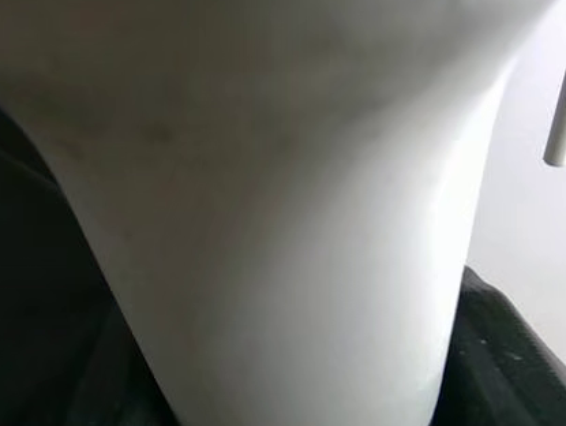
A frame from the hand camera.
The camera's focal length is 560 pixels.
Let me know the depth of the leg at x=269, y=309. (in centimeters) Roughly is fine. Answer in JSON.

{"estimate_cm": 5}

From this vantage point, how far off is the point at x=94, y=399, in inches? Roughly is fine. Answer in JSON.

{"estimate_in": 2}

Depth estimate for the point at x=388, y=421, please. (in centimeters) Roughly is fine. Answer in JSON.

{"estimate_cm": 6}

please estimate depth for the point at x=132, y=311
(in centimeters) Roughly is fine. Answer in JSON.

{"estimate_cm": 6}

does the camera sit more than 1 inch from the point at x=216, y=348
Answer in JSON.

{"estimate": true}

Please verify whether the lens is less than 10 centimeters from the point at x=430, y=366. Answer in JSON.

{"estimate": true}

